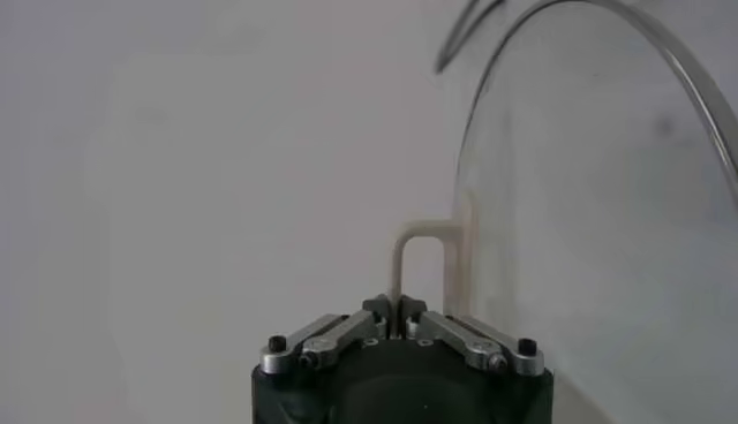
So how far away from us is point 202,400 in this picture (inches)?
Answer:
18 in
How far from the camera would you say point 164,342 is (inches)?
Answer:
18 in
What is the depth value of point 46,236 (inches)?
Answer:
19 in
Range to point 115,173 (inches)?
Answer:
19 in
Estimate depth: point 47,281. Give it in inches.
Answer:
19 in
At what distance from the camera does point 130,325 appear (inches)?
Answer:
18 in
What's the camera's distance to point 120,54 (inches)?
Answer:
19 in
